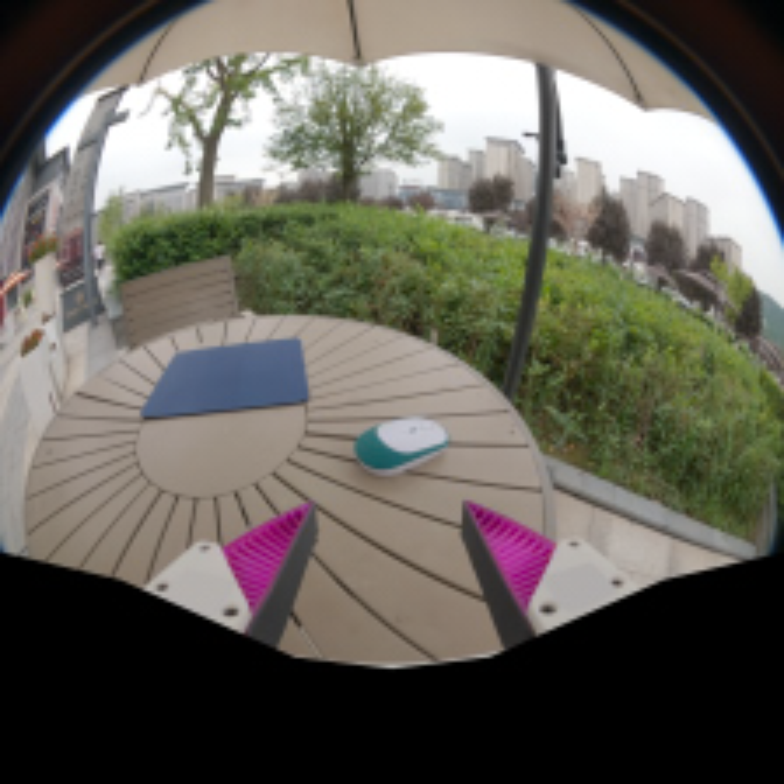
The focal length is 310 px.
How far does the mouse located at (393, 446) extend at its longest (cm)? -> 9.5
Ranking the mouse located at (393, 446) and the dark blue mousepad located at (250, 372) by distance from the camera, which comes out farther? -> dark blue mousepad
